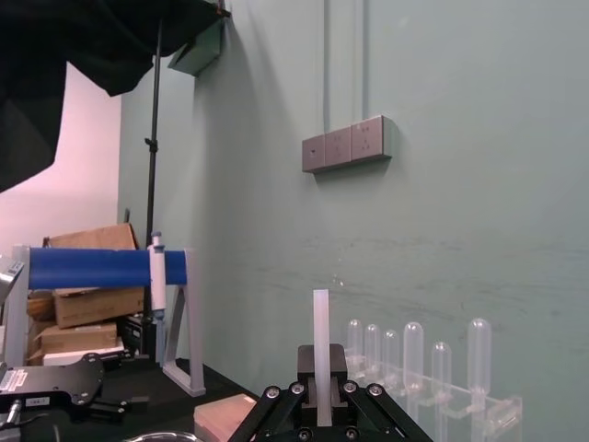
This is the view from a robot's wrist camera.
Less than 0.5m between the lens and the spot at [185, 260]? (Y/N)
N
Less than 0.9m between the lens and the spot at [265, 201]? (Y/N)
N
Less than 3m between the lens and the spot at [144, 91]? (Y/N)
Y
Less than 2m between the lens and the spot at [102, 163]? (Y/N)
N
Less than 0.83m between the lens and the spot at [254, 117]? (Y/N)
N
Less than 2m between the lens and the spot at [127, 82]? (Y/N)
Y
